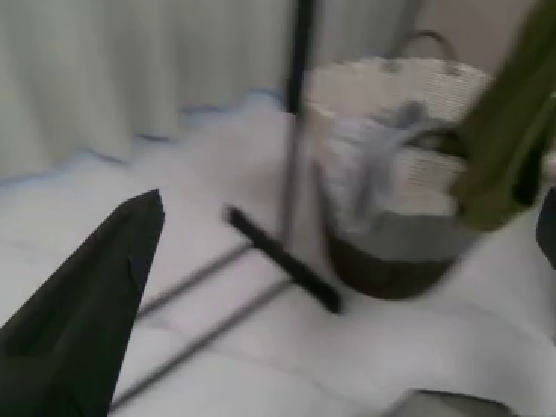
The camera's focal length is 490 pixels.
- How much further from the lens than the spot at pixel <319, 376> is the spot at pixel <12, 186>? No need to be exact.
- I'd say 1 foot.
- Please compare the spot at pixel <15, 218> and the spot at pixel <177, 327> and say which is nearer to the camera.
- That's the spot at pixel <177, 327>.
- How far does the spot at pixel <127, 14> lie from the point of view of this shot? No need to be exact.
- 4 feet, roughly.
